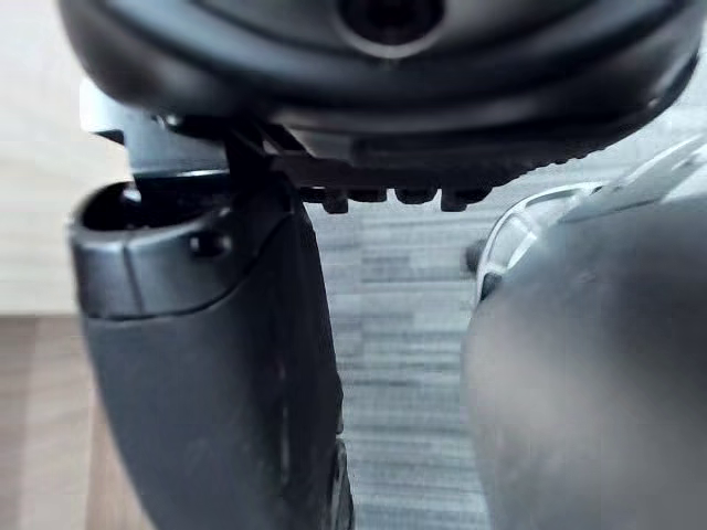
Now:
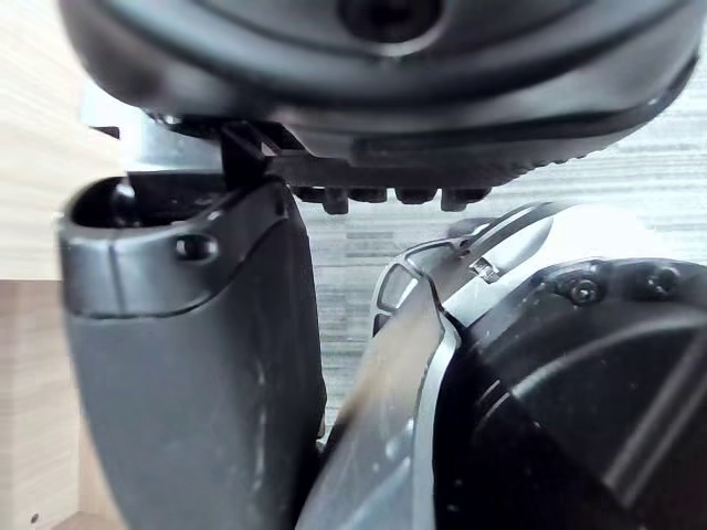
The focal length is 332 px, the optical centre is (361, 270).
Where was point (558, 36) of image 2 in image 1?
on the gripper
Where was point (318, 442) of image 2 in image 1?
on the gripper
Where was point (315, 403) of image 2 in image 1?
on the gripper
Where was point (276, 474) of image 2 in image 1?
on the gripper
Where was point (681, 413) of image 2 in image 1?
out of view
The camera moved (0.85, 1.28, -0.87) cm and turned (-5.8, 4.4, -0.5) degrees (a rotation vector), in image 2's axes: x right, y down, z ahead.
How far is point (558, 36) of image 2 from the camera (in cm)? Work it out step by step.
Same point in image 1: it moves with the camera, so can't triangulate
Depth ≈ 4.2 cm
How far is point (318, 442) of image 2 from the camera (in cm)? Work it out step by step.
Same point in image 1: it moves with the camera, so can't triangulate
Depth ≈ 8.1 cm
